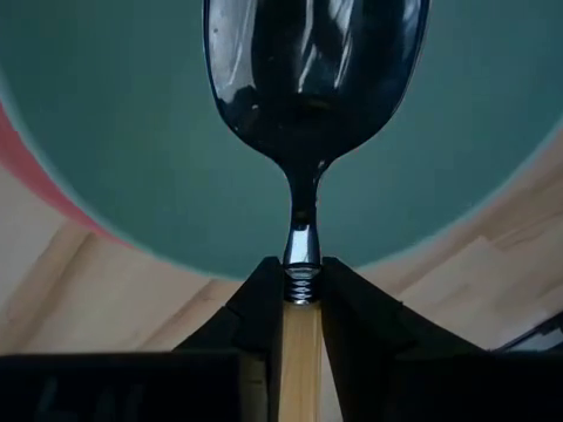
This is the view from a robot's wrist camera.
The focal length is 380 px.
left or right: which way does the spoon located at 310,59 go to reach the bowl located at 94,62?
Left.
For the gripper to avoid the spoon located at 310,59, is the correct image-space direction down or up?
Down.
